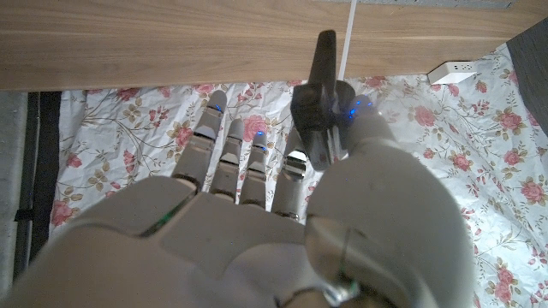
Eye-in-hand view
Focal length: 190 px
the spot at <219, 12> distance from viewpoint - 36.4 centimetres
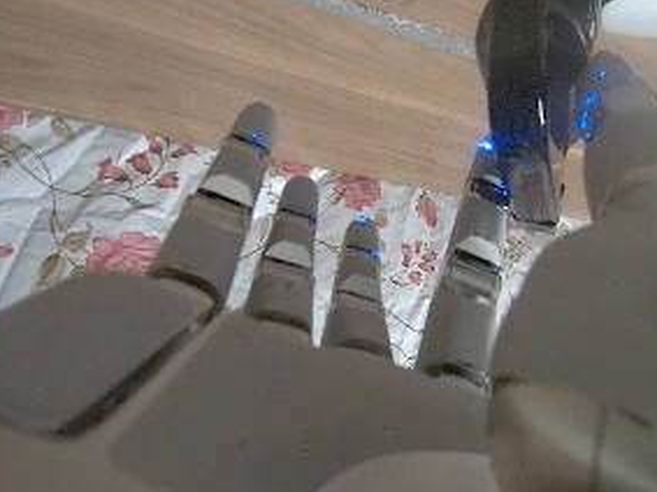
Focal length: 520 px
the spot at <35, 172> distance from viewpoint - 55.6 centimetres
